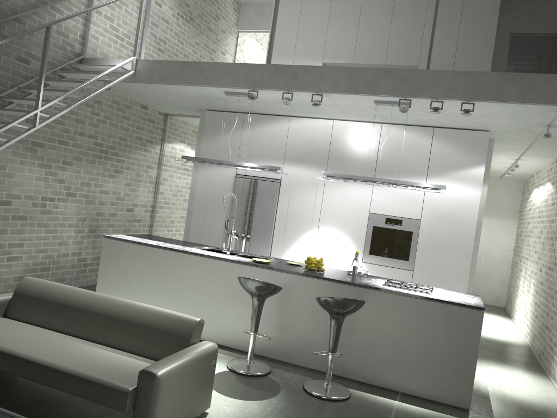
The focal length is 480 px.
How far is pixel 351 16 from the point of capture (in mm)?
9143

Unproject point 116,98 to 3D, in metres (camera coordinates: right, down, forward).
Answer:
(-2.51, -1.71, 7.47)

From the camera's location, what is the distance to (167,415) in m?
3.11

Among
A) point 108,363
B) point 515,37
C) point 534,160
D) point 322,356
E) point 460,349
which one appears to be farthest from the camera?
point 515,37

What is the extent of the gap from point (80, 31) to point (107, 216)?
2.76m

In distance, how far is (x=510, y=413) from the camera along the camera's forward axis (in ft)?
15.1

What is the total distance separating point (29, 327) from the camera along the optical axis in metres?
3.89

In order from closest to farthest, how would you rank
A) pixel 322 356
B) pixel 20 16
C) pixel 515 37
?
pixel 322 356
pixel 20 16
pixel 515 37

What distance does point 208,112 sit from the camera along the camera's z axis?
25.3 feet

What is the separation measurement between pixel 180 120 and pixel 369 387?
5760 mm

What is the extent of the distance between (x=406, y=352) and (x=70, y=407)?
301cm

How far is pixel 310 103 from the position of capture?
6.18 meters

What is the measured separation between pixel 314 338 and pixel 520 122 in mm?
3440

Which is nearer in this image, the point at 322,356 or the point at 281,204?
the point at 322,356

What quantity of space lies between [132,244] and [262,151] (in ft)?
8.26

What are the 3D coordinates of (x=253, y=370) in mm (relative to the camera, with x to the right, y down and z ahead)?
(-239, 1555, 4651)

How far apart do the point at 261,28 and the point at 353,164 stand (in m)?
5.24

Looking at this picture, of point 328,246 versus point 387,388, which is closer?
point 387,388

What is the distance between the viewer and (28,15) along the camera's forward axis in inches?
230

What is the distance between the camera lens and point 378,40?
895cm

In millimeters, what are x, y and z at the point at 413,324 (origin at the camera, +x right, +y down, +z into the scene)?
(1314, 1123, 4688)

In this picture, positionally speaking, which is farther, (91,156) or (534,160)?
(534,160)

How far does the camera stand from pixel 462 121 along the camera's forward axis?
19.7 feet
